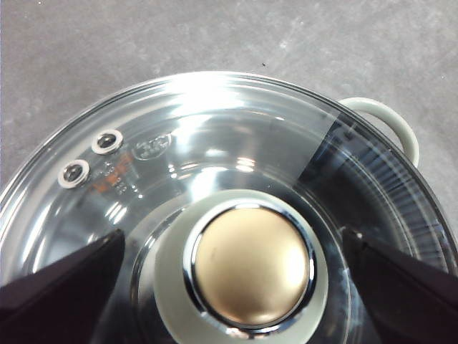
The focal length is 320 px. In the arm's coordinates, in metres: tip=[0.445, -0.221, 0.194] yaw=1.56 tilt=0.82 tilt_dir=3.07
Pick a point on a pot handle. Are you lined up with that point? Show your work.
Pot handle: pixel (374, 107)
Spot straight below the gripper: (234, 238)
Offset right in the picture ≈ 0.103 m
Offset up in the picture ≈ 0.107 m
Picture right, in the arm's axes = (cos(yaw), sin(yaw)) = (cos(1.56), sin(1.56)) = (0.011, 1.000)
Picture up, in the arm's axes = (-sin(yaw), cos(yaw)) = (-1.000, 0.011)
Move = offset right × picture right + offset up × picture up = 0.103 × (0.011, 1.000) + 0.107 × (-1.000, 0.011) = (-0.106, 0.104) m
Target = tip + move = (0.445, -0.221) + (-0.106, 0.104) = (0.339, -0.117) m
Length of the move = √((-0.106)² + 0.104²) = 0.148 m
Lined up (within 0.02 m)? 0.148 ≥ 0.02, so no
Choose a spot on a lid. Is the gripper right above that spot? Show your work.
Lid: pixel (177, 140)
Spot straight below the gripper: (234, 238)
Offset right in the picture ≈ -0.033 m
Offset up in the picture ≈ 0.076 m
Picture right, in the arm's axes = (cos(yaw), sin(yaw)) = (cos(1.56), sin(1.56)) = (0.011, 1.000)
Picture up, in the arm's axes = (-sin(yaw), cos(yaw)) = (-1.000, 0.011)
Move = offset right × picture right + offset up × picture up = -0.033 × (0.011, 1.000) + 0.076 × (-1.000, 0.011) = (-0.076, -0.032) m
Target = tip + move = (0.445, -0.221) + (-0.076, -0.032) = (0.369, -0.253) m
Length of the move = √((-0.076)² + (-0.032)²) = 0.082 m
Lined up (within 0.02 m)? 0.082 ≥ 0.02, so no
